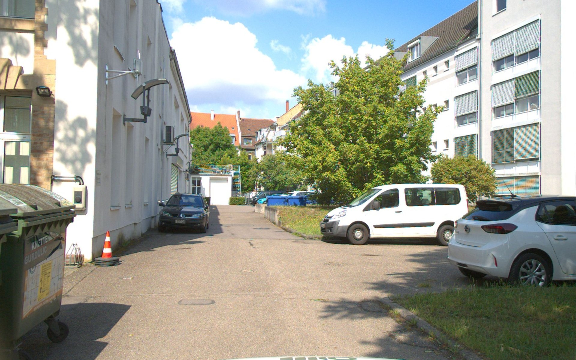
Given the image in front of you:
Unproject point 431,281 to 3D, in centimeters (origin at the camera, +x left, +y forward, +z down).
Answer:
(-220, 770, 158)

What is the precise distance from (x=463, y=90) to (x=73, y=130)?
32.6 metres

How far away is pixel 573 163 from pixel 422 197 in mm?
17402

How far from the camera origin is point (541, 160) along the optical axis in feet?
97.0

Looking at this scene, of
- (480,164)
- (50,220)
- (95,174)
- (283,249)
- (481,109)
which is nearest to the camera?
(50,220)

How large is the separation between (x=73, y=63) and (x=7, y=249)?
8025 mm

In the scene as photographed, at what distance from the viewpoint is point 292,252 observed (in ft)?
40.4

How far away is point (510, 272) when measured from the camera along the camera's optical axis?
7.21 metres

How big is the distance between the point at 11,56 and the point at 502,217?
1007 cm

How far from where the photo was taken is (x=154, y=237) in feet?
54.6

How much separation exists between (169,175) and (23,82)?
18289 mm

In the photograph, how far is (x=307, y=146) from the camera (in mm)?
25595

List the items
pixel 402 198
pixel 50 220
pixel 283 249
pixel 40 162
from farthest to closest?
1. pixel 402 198
2. pixel 283 249
3. pixel 40 162
4. pixel 50 220

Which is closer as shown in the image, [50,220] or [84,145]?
[50,220]

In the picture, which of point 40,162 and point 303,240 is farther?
point 303,240

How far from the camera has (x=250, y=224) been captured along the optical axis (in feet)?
84.2

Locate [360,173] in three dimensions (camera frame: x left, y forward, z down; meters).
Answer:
(-3.51, 25.17, -0.20)

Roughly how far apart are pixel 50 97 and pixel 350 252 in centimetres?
767

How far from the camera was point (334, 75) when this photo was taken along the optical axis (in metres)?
25.8

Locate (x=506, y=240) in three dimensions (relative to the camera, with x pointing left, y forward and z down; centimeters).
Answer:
(-336, 760, 95)

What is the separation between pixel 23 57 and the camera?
10.2 meters

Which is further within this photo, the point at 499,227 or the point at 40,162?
the point at 40,162

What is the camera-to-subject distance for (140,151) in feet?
50.6
